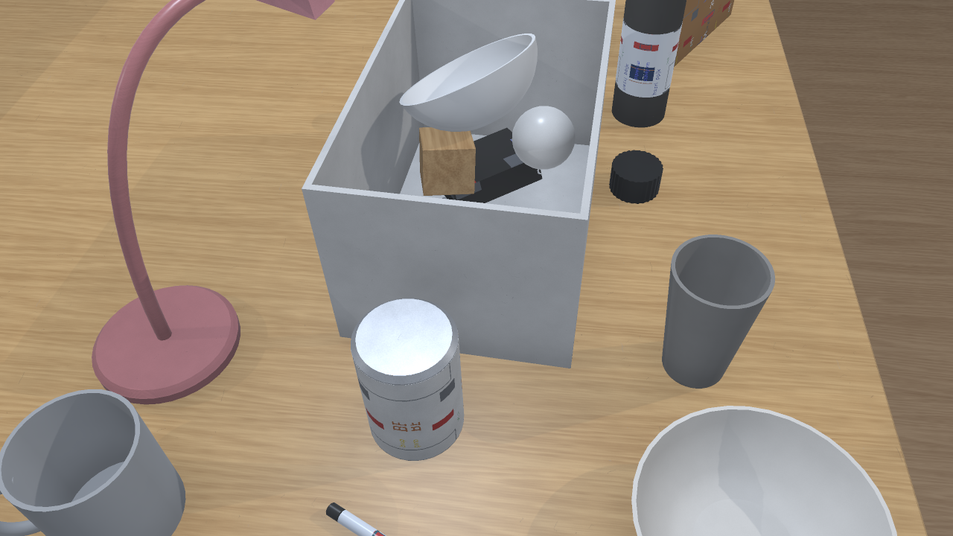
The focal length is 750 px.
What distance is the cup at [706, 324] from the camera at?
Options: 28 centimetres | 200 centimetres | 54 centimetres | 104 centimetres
54 centimetres
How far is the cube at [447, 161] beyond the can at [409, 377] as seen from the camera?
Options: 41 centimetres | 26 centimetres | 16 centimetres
16 centimetres
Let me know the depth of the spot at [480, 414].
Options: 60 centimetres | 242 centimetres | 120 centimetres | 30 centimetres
60 centimetres
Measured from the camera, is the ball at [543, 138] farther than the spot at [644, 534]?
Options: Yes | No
Yes
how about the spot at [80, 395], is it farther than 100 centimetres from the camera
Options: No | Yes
No
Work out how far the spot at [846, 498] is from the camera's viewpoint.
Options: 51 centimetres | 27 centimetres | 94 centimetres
51 centimetres
